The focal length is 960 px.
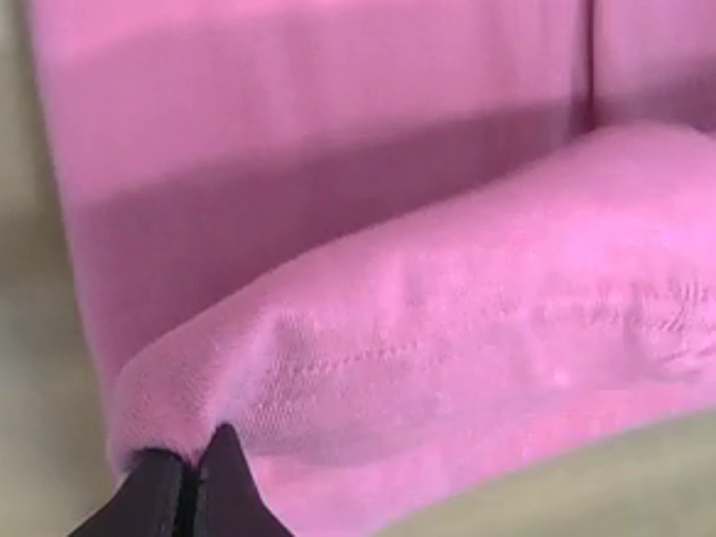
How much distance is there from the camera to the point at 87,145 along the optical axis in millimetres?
195

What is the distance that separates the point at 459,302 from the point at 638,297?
0.037m

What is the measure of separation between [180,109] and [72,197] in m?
0.029

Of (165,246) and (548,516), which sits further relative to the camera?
(548,516)

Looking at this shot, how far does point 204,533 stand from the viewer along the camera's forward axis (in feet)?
0.313

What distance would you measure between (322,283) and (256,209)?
0.070 m

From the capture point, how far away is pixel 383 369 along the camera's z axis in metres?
0.155

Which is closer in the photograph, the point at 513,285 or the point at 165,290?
the point at 513,285

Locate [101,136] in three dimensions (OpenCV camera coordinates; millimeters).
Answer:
(-53, -27, 195)

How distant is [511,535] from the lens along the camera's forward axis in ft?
0.962

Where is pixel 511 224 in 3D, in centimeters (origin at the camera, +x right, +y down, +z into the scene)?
(2.5, -0.7, 16.6)

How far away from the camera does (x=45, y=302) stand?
0.203 m

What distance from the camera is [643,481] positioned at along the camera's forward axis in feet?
1.023

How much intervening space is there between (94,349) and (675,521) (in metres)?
0.210

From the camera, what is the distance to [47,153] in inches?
7.63

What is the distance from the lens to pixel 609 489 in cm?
30.6

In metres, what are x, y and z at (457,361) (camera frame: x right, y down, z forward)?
(0.016, 0.016, 0.162)

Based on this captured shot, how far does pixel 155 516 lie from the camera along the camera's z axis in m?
0.100

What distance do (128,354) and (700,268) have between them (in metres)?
0.118

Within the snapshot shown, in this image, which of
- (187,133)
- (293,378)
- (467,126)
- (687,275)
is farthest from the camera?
(467,126)

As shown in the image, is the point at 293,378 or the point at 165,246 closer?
the point at 293,378

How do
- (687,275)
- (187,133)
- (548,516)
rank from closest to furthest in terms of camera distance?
(687,275)
(187,133)
(548,516)
